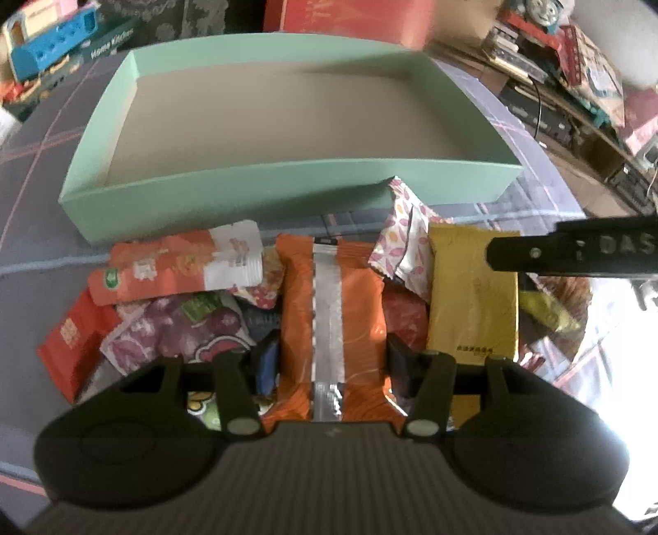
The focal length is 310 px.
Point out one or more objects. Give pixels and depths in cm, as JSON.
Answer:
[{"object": "mint-green box", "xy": [288, 189], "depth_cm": 19.8}, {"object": "orange packet", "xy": [331, 312], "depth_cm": 14.8}]

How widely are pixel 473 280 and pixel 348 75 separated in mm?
323

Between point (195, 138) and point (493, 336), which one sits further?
point (195, 138)

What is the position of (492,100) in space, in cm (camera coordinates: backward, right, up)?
(-46.3, 30.7, 31.0)

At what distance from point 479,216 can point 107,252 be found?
0.326 m

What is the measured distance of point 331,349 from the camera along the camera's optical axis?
13.8 centimetres

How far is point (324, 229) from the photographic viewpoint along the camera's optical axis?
0.227m

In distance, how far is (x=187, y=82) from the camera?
28.7 cm

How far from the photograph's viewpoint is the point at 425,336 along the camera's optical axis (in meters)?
0.179

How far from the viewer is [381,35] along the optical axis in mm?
504

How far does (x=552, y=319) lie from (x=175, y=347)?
227 mm

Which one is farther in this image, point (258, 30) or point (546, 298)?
point (258, 30)

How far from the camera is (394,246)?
0.604 feet

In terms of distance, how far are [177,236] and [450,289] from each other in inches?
6.94

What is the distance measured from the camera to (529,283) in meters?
0.190

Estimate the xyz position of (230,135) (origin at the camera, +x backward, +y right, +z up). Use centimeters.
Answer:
(-25.4, -9.3, 11.9)

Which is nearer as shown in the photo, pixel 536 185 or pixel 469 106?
pixel 469 106

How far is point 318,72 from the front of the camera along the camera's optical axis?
34.2 cm
